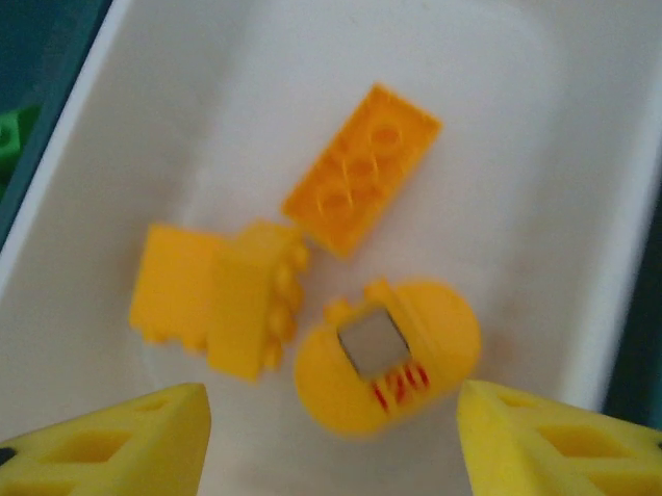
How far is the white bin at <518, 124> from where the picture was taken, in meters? 0.168 m, roughly.
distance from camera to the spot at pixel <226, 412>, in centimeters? Somewhere near 16.8 cm.
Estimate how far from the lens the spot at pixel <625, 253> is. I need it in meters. 0.100 m from the camera.
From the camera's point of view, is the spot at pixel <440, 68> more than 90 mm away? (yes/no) Yes.
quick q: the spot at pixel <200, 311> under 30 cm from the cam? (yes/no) Yes.
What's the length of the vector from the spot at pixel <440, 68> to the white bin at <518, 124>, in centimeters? Around 4.2 cm, point to point.
